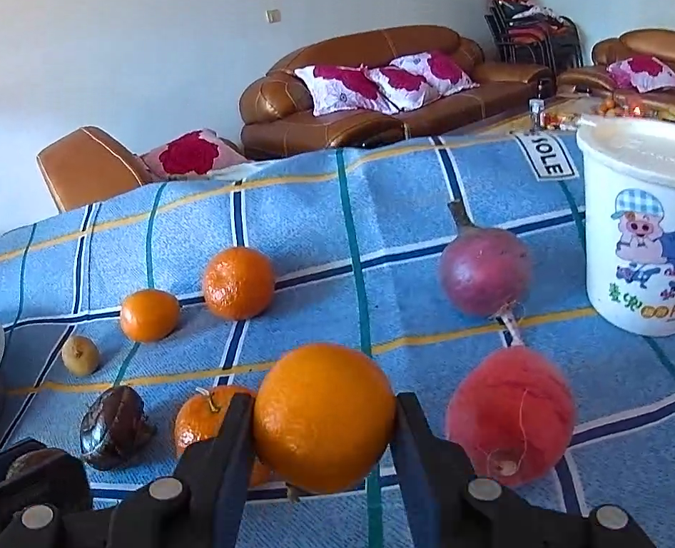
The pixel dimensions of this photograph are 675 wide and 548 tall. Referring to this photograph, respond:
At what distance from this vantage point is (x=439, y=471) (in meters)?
0.083

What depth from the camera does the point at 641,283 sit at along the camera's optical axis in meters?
0.179

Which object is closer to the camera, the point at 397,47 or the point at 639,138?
the point at 639,138

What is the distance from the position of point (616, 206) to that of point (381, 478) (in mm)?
160

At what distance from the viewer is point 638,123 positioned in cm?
20.0

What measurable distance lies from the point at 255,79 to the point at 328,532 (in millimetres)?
2794

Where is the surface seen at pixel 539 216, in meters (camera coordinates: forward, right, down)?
(0.272, 0.136, -0.039)

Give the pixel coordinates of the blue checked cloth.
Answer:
(673, 515)

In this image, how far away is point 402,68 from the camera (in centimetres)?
257.2

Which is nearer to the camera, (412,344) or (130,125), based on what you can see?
(412,344)

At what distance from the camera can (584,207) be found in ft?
0.872

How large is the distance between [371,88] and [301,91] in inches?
15.36

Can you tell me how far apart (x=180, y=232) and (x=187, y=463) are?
25.9cm

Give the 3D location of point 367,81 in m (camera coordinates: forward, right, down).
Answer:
(2.311, 0.174, -1.088)

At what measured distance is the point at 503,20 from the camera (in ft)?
10.417

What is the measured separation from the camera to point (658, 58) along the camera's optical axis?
2.319 m

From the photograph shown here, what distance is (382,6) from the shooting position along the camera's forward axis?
2.896 metres

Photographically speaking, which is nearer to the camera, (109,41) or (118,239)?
(118,239)
